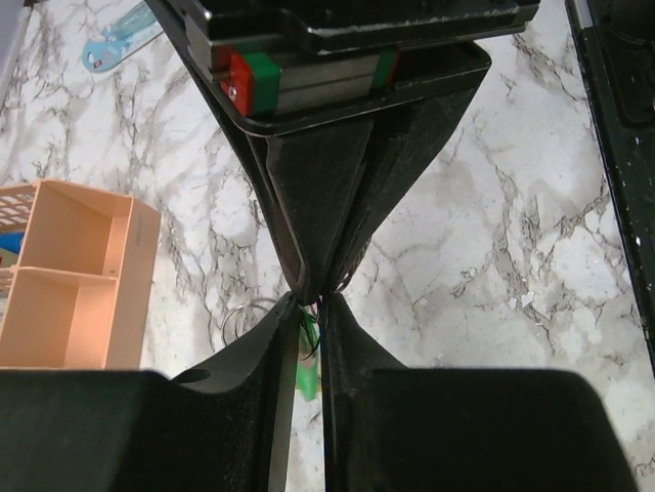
Is the distance from the camera to pixel (618,248) greater than the distance to pixel (89,432)? Answer yes or no. -> Yes.
Please verify whether the lens is less than 40 inches from pixel (153,161). Answer yes or no. -> Yes.
Where along the depth axis is pixel (419,253), counting from the camera? -> 13.4 inches.
How far from the camera would you say pixel (318,129) is? -> 2.8 inches.
